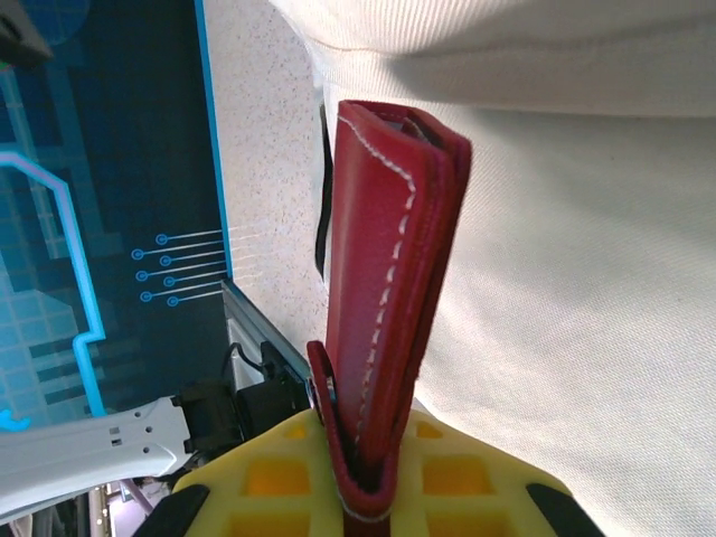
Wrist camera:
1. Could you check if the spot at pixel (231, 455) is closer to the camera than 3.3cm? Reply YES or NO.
NO
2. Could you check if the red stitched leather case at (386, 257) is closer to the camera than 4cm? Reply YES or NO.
NO
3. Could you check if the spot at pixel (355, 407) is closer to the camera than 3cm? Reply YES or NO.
NO
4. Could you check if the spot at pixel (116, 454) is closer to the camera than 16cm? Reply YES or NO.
NO
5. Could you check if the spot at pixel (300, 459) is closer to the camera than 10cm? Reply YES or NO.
YES
